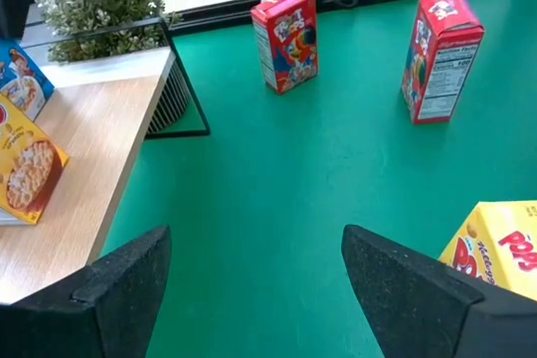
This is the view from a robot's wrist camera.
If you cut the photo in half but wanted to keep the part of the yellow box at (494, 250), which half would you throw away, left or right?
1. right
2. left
2
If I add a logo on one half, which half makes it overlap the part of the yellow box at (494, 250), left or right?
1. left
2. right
2
